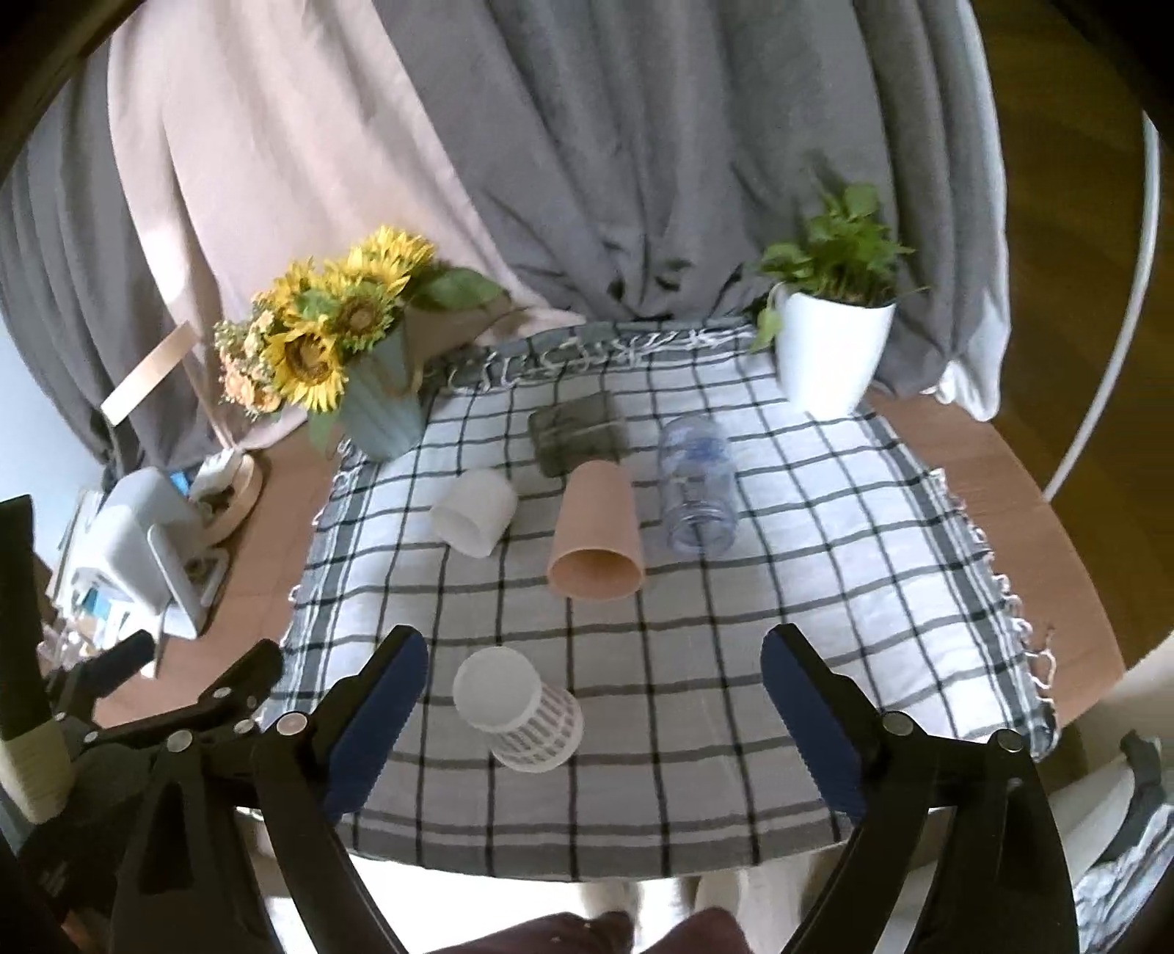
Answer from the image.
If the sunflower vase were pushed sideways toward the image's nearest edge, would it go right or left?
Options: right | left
left
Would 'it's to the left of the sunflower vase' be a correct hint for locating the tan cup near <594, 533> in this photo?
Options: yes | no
no
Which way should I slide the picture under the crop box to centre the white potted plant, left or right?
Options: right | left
left
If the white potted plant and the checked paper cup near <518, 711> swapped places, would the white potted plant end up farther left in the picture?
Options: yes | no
yes
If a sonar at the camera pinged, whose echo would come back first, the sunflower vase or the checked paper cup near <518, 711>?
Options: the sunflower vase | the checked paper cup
the checked paper cup
